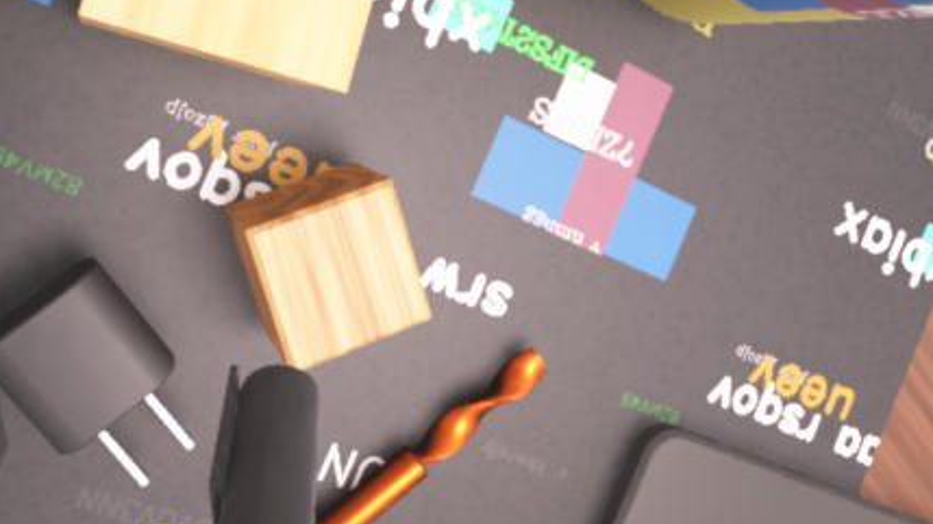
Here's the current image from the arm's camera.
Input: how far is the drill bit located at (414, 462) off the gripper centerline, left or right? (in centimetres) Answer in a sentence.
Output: The left-right offset of the drill bit located at (414, 462) with respect to the end effector is 4.3 centimetres right.
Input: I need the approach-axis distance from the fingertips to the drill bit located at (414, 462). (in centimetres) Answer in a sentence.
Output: The approach-axis offset between the TCP and the drill bit located at (414, 462) is 8.3 centimetres.
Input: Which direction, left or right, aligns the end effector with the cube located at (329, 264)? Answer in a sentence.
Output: With respect to the fingers, the cube located at (329, 264) is located on the right.
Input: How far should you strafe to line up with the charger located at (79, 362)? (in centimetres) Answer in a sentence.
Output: Centering the tool tip on the charger located at (79, 362) calls for a sideways translation of 3.0 centimetres left.
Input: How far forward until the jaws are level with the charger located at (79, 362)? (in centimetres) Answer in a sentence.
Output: The forward offset of the charger located at (79, 362) from the gripper's fingertips along the approach axis is 6.7 centimetres.
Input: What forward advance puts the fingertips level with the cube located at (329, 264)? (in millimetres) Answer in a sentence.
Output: The approach depth from the fingertips to the cube located at (329, 264) is about 75 millimetres.
